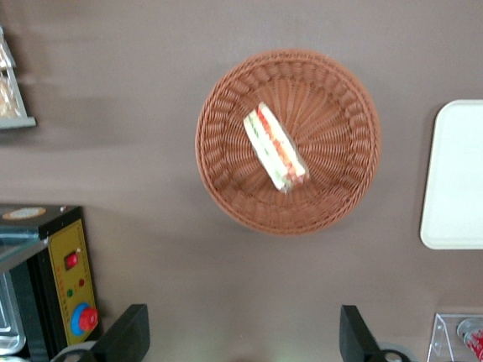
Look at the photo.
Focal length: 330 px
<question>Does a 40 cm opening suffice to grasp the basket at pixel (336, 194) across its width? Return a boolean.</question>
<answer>true</answer>
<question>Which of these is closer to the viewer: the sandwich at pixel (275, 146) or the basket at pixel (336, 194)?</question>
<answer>the sandwich</answer>
